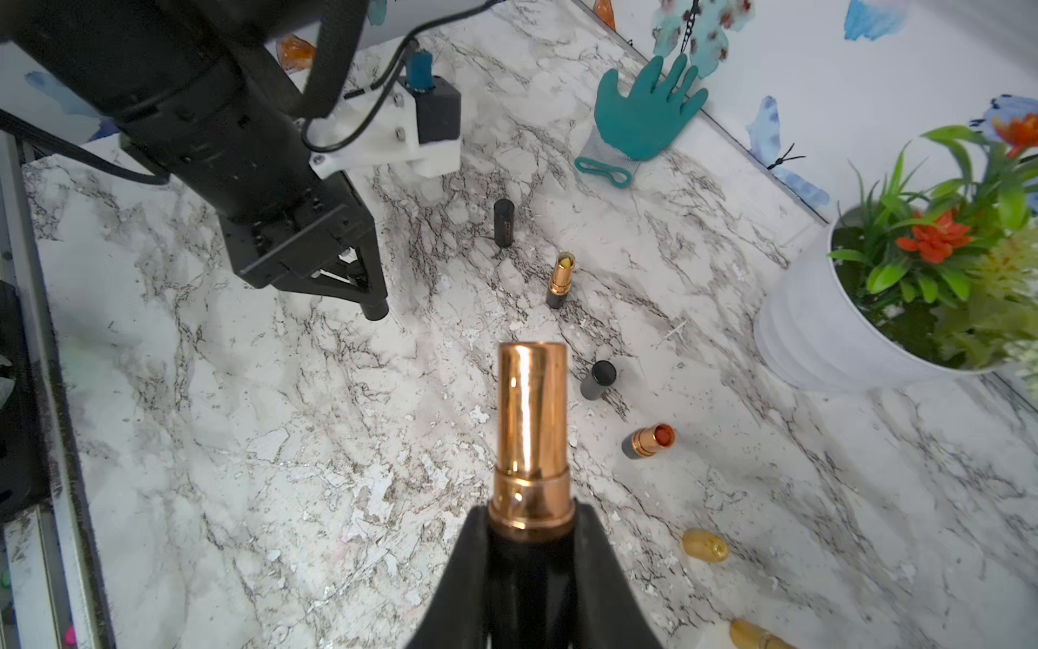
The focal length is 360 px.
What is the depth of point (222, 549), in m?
0.26
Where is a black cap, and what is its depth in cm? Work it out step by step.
Pixel: (505, 222)
Edge pixels: (504, 198), (504, 247)
Size in the image = 247 - 198 = 49 px
Real size: about 4.7 cm
Distance from the camera = focal length * real size / size in the image = 360 * 4.7 / 49 = 34.5 cm
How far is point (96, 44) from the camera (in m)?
0.11
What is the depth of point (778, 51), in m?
0.41
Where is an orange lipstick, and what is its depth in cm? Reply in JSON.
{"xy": [649, 441], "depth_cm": 25.3}
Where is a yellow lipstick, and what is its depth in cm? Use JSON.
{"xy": [562, 279], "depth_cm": 30.5}
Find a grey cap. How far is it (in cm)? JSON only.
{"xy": [599, 379], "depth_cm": 27.7}
